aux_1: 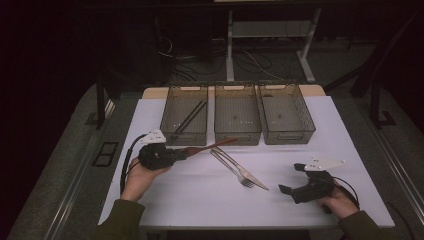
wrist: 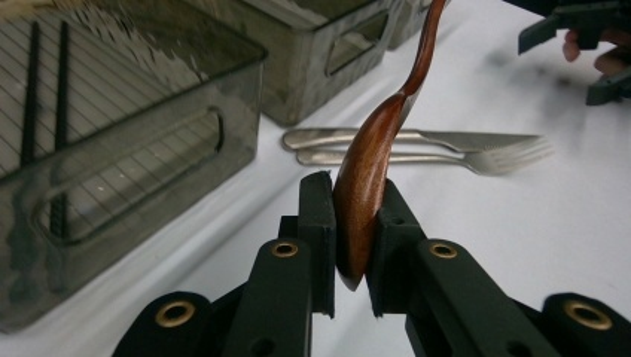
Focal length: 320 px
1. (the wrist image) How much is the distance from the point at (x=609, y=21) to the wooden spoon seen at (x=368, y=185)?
about 36.8 cm
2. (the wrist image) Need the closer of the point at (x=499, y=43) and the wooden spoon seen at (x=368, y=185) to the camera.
the wooden spoon seen at (x=368, y=185)
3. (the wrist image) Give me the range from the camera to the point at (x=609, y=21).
about 30.0 cm
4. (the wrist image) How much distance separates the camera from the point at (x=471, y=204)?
about 22.7 cm
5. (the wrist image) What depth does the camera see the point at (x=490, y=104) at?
about 31.1 cm
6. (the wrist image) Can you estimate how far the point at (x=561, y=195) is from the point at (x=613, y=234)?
about 4.1 cm
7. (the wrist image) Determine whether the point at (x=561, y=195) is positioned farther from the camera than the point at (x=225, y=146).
yes
